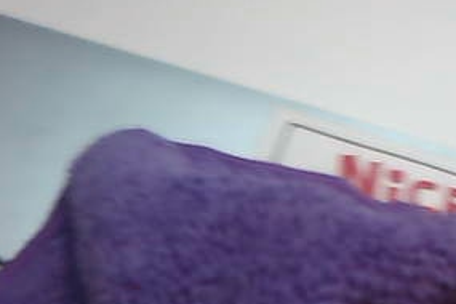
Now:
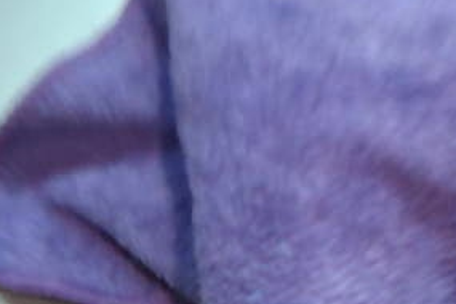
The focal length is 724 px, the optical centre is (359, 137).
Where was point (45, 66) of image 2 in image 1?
out of view
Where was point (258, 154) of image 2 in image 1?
out of view
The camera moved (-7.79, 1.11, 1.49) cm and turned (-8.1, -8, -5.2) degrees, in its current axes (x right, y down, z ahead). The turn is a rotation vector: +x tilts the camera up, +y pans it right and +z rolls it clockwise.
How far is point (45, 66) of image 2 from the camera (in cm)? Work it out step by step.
Match in image 1: out of view, so can't triangulate
Depth ≈ 22.4 cm
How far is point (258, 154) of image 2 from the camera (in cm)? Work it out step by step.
Match in image 1: out of view, so can't triangulate
Depth ≈ 15.0 cm
